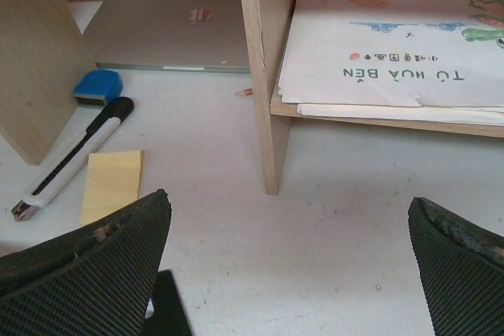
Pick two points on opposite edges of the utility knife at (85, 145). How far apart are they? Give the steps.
Actual span ~ 16.6 cm
Edges: (15, 219), (130, 99)
Span in pixels = sqrt((130 - 15)**2 + (219 - 99)**2) = 166 px
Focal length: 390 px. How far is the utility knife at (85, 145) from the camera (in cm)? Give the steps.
Distance from the camera = focal length * actual span / span in pixels = 390 * 16.6 / 166 = 39.0 cm
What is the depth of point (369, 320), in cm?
31.1
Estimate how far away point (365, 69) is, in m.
0.283
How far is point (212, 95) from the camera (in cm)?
46.4
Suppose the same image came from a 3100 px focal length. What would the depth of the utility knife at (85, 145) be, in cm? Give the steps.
Distance from the camera = focal length * actual span / span in pixels = 3100 * 16.6 / 166 = 310.0 cm
